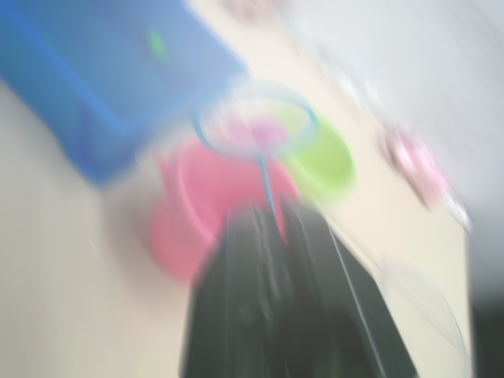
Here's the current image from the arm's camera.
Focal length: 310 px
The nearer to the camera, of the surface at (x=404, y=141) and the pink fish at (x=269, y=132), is the pink fish at (x=269, y=132).
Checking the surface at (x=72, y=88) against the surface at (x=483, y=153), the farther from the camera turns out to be the surface at (x=483, y=153).
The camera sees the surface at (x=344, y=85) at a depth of 70.4 cm.
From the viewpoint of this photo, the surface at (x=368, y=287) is 6.1 cm away.
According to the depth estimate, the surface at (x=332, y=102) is 65.2 cm from the camera.
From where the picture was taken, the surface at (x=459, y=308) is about 52.1 cm away.
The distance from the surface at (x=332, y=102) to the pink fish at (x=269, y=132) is 50.7 cm.
